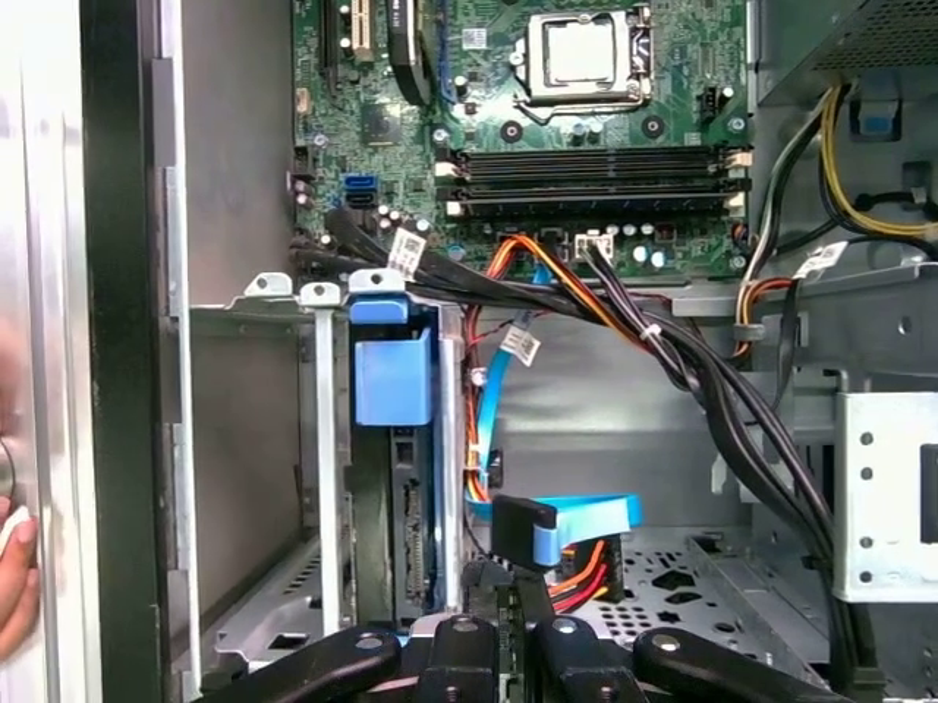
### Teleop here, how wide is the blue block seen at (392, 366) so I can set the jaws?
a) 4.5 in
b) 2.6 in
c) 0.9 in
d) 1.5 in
c

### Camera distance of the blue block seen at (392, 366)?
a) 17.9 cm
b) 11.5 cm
a

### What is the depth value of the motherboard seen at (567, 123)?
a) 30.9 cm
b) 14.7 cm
a

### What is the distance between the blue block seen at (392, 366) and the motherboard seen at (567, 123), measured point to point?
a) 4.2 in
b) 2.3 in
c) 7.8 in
c

